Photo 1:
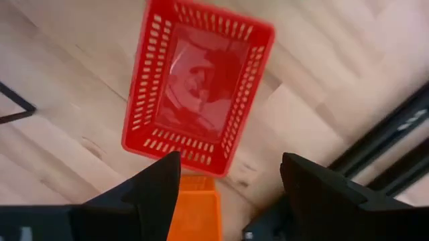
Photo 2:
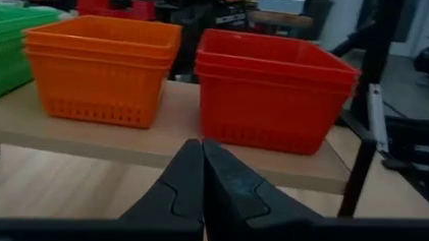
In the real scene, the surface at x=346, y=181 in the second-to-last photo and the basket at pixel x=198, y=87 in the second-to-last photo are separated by 0.202 metres, point to point.
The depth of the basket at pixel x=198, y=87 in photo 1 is 0.255 metres.
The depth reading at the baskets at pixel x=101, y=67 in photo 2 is 0.234 metres.
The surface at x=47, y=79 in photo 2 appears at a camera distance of 0.239 metres.
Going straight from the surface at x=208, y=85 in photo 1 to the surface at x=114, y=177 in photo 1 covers 0.177 metres.
